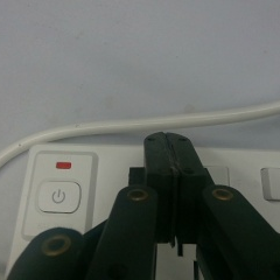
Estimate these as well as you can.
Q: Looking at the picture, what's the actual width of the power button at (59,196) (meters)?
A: 0.018
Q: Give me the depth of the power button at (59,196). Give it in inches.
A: 4.3
